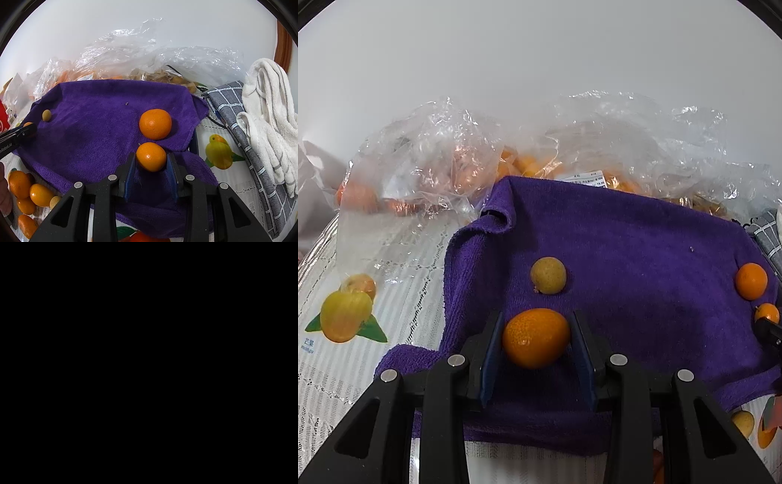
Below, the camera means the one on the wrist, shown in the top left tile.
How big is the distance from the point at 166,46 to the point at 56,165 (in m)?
0.30

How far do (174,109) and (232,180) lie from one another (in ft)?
0.48

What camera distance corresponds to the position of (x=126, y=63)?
0.22m

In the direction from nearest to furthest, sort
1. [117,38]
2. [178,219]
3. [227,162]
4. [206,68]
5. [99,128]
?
[178,219], [227,162], [99,128], [206,68], [117,38]

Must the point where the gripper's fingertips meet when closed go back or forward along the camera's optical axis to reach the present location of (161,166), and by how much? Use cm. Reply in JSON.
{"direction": "back", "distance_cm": 2.0}

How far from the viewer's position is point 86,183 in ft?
0.35

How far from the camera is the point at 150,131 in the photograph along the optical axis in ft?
0.46

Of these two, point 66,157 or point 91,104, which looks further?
point 91,104

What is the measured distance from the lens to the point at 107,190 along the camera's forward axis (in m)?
0.06

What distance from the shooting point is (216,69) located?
0.630 ft

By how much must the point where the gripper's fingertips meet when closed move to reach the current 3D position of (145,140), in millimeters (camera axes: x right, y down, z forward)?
(-9, -18, 24)

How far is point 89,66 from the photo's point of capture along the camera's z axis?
0.24 metres

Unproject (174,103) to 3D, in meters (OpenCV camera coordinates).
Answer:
(0.041, -0.042, 0.198)

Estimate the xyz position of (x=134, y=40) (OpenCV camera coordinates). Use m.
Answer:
(-0.039, -0.205, 0.213)

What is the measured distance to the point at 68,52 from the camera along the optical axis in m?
0.26

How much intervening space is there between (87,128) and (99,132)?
0.03 m

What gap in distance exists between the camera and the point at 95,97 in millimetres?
222

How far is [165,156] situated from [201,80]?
0.24 m

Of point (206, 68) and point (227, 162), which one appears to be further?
point (206, 68)

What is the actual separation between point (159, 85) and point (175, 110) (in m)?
0.06

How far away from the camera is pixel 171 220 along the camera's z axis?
64mm

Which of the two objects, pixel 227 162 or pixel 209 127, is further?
pixel 209 127

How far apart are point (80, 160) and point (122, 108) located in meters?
0.12

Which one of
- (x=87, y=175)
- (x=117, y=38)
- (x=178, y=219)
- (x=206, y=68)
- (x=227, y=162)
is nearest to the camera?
(x=178, y=219)

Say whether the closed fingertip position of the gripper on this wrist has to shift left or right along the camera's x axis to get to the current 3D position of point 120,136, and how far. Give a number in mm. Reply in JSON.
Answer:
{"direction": "left", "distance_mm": 44}

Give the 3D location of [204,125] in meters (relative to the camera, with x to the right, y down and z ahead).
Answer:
(0.094, -0.003, 0.187)

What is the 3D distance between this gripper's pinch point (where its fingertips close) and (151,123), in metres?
0.04
